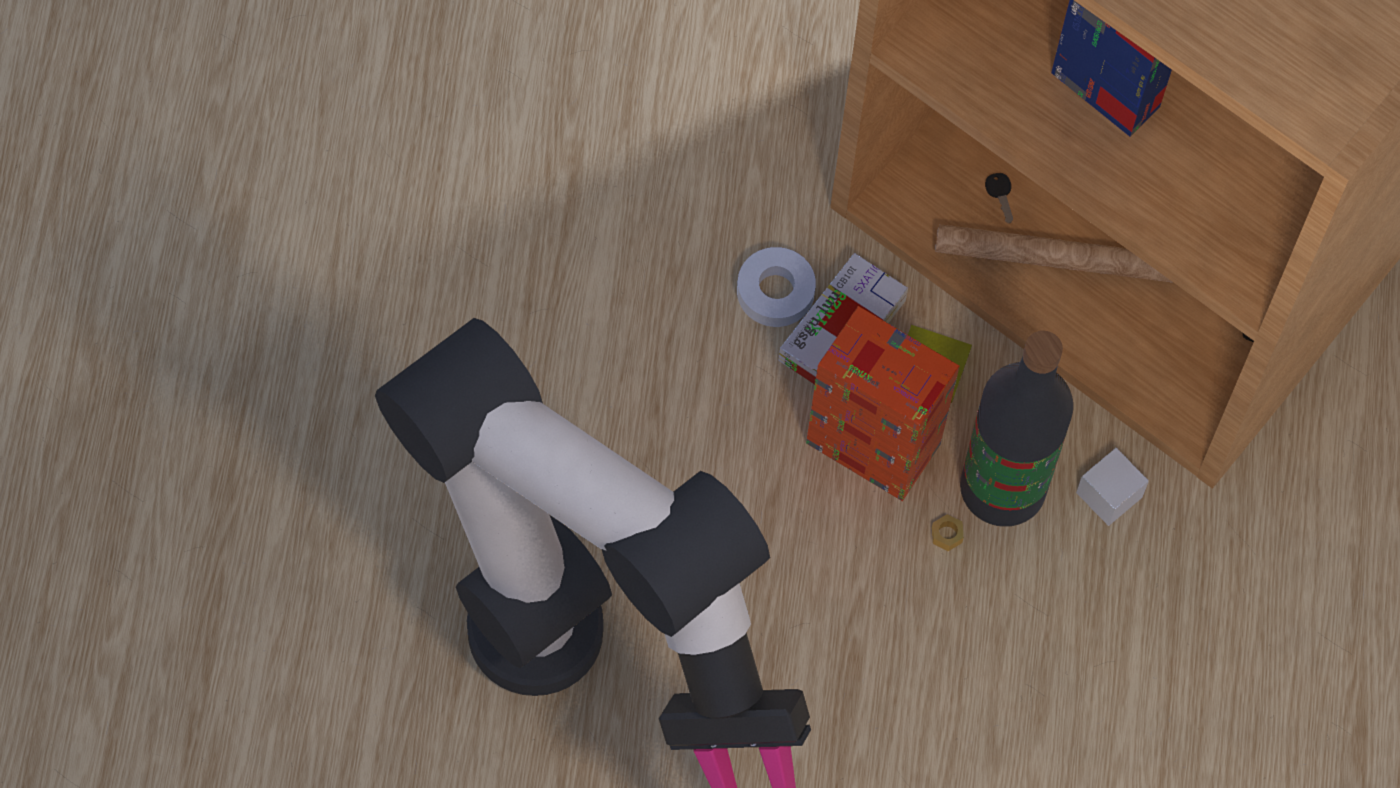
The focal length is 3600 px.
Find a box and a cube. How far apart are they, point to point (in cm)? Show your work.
Box: pixel (1109, 70), depth ≈ 286.3 cm
Cube: pixel (1112, 486), depth ≈ 309.4 cm
Gap in the image plane ≈ 33.8 cm
Depth gap = 309.4 - 286.3 = 23.1 cm
Total distance = √(gap in the image plane² + depth gap²) = √(33.8² + 23.1²) = 40.9 cm
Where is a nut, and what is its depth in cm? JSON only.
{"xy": [951, 524], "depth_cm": 311.2}
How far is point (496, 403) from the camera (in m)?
2.73
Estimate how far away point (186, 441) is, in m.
3.13
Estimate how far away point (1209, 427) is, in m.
3.14
